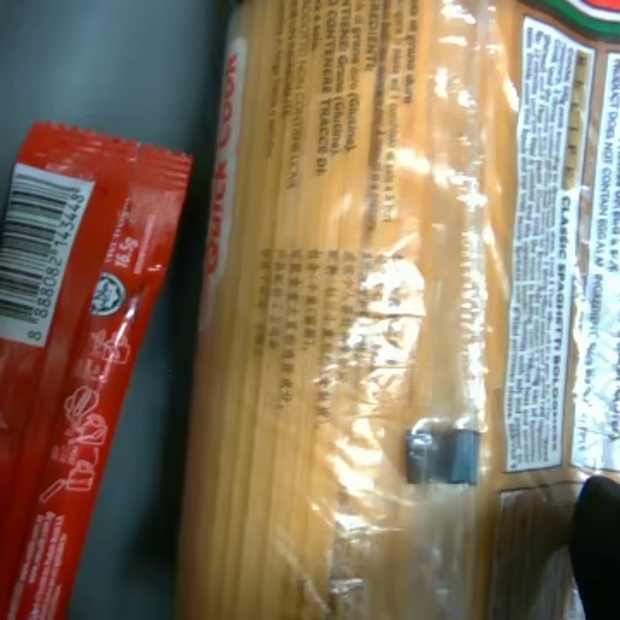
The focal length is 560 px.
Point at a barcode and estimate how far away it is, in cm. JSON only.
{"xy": [50, 197], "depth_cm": 9.7}
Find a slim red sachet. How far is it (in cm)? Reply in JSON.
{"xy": [97, 186], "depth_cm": 9.8}
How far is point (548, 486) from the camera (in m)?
0.088
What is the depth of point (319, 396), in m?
0.078
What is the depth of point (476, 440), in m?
0.082
